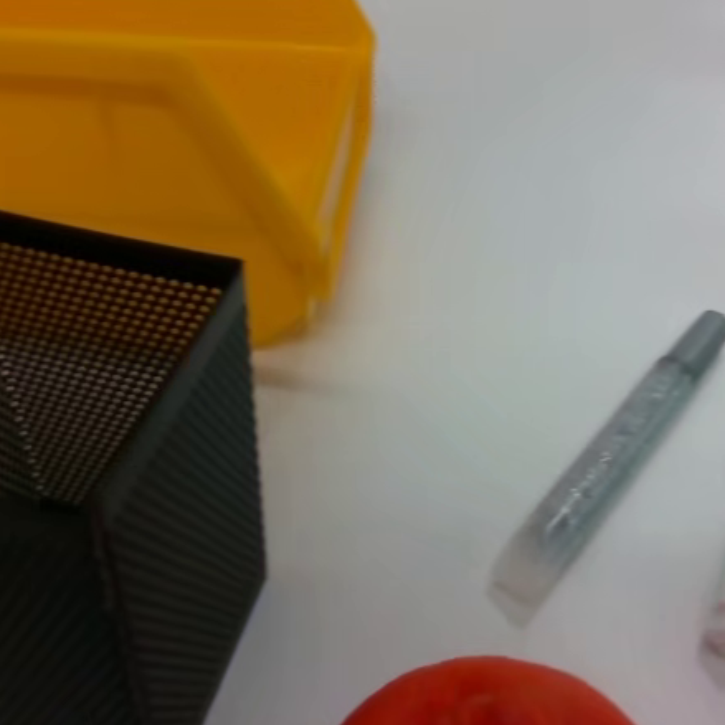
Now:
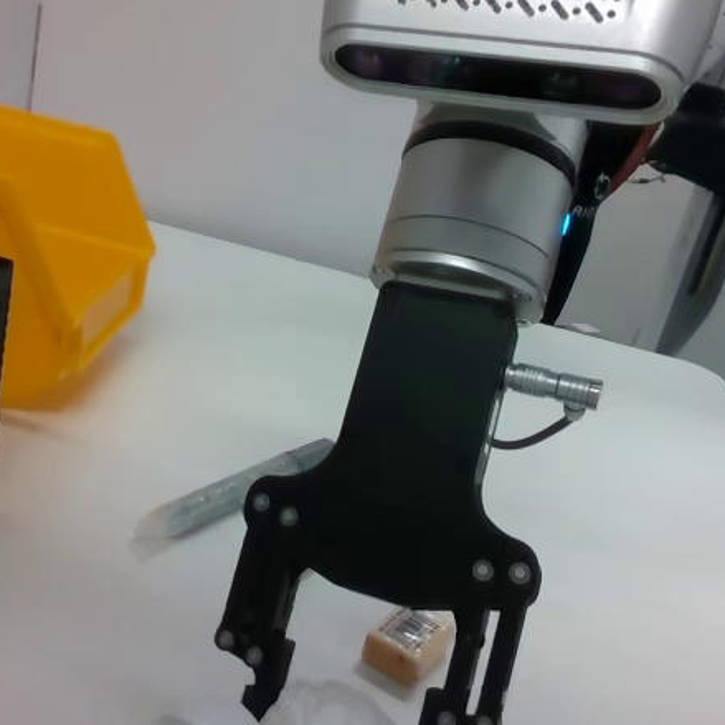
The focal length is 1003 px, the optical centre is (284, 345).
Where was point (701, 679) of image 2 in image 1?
out of view
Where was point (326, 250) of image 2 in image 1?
out of view
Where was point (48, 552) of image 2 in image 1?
[379, 638]
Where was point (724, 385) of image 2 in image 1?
out of view
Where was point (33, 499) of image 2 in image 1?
[324, 526]
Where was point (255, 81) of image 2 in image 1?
out of view
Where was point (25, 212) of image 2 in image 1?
[211, 93]
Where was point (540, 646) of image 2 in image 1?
out of view
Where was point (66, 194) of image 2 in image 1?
out of view
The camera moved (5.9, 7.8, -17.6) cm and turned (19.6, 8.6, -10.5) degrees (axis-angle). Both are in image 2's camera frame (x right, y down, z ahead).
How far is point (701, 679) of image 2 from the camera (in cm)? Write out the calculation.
In image 1: out of view, so can't triangulate
Depth: about 40.6 cm
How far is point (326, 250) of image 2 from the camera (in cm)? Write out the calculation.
In image 1: out of view, so can't triangulate
Depth: about 86.9 cm
